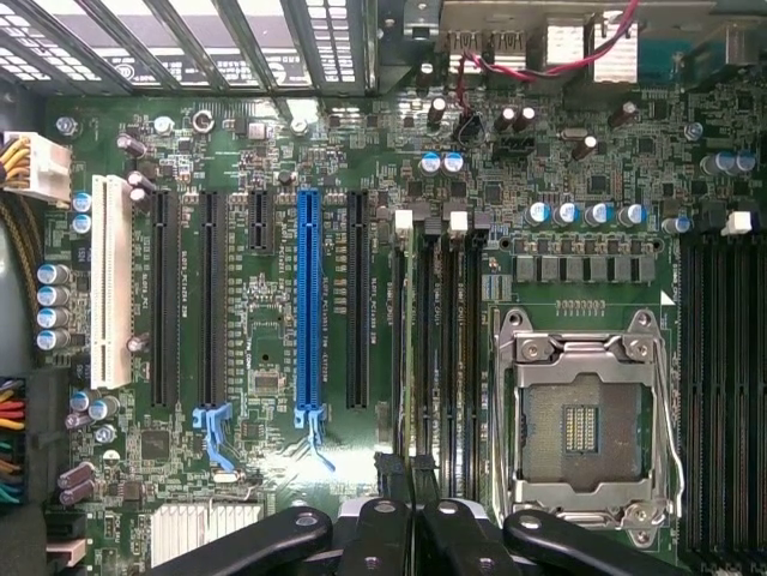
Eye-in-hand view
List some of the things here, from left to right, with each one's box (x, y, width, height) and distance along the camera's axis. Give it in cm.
silver cylindrical capacitor: [36, 329, 35, 23], 19.5 cm
silver cylindrical capacitor: [36, 307, 35, 22], 19.4 cm
silver cylindrical capacitor: [37, 286, 33, 20], 19.4 cm
silver cylindrical capacitor: [37, 263, 34, 23], 19.4 cm
silver cylindrical capacitor: [58, 462, 37, 28], 19.7 cm
silver cylindrical capacitor: [59, 480, 37, 26], 19.3 cm
silver cylindrical capacitor: [87, 396, 33, 25], 19.6 cm
white expansion slot: [91, 175, 41, 215], 18.9 cm
silver cylindrical capacitor: [93, 425, 23, 19], 20.1 cm
silver cylindrical capacitor: [116, 133, 31, 25], 19.1 cm
black expansion slot: [150, 191, 30, 219], 19.5 cm
black expansion slot: [199, 192, 29, 214], 19.9 cm
black expansion slot: [248, 190, 26, 64], 19.8 cm
black expansion slot: [346, 190, 24, 218], 19.9 cm
silver cylindrical capacitor: [524, 202, 26, 25], 19.8 cm
silver cylindrical capacitor: [552, 202, 26, 25], 19.7 cm
silver cylindrical capacitor: [584, 203, 26, 24], 19.6 cm
silver cylindrical capacitor: [617, 204, 29, 24], 19.6 cm
silver cylindrical capacitor: [662, 216, 29, 19], 20.1 cm
silver cylindrical capacitor: [700, 151, 36, 24], 19.9 cm

